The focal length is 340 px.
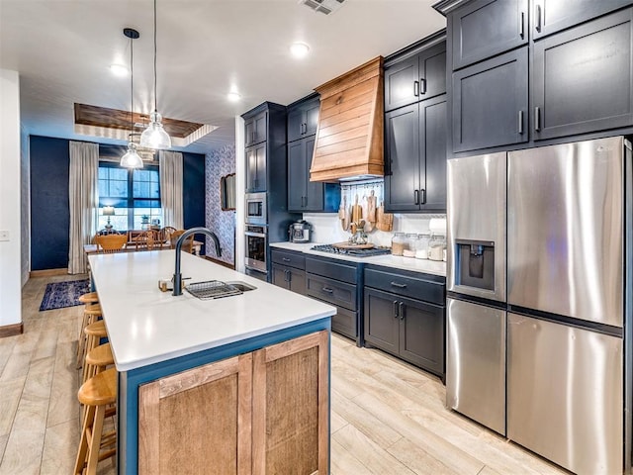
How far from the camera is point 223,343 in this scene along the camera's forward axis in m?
1.20

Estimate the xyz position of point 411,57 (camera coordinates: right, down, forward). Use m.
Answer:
(0.84, -1.59, 2.99)

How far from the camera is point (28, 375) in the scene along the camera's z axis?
2734mm

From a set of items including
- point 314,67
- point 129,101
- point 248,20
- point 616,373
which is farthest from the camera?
point 129,101

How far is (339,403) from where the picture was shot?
7.75ft

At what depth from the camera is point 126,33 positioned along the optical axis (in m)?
2.69

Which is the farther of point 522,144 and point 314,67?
point 314,67

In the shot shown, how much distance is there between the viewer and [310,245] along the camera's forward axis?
4359 millimetres

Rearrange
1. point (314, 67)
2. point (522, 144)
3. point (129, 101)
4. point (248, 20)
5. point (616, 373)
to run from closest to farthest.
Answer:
point (616, 373)
point (522, 144)
point (248, 20)
point (314, 67)
point (129, 101)

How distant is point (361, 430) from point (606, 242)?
5.42 feet

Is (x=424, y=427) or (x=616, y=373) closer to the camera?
(x=616, y=373)

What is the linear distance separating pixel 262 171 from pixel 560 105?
3505mm

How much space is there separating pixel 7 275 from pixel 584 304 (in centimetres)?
496

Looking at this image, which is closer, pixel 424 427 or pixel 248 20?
pixel 424 427

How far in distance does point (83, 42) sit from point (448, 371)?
383 centimetres

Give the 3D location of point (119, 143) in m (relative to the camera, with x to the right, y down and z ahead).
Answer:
(-4.23, -2.01, 7.26)

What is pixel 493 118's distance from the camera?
201 cm

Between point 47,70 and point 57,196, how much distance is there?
14.1ft

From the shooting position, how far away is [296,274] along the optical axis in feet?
13.3

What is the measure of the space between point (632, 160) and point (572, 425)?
132 centimetres

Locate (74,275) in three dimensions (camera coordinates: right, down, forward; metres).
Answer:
(-4.87, 0.77, 6.81)

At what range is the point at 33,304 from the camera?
4.79 m

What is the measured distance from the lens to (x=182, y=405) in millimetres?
1146
